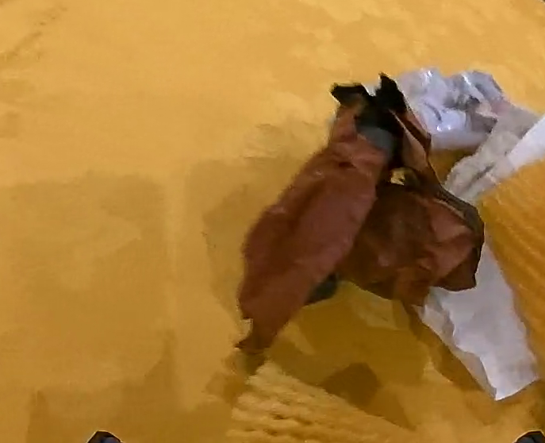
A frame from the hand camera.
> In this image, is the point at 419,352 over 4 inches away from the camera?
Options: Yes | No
Yes
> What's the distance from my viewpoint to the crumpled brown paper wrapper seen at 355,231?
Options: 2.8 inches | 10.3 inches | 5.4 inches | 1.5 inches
5.4 inches
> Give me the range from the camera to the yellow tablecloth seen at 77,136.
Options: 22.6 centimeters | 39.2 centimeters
22.6 centimeters
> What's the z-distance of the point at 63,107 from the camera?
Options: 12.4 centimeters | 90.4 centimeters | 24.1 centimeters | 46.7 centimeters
24.1 centimeters
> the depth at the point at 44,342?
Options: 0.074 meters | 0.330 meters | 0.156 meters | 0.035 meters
0.156 meters
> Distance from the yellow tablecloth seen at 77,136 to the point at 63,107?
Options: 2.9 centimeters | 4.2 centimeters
2.9 centimeters
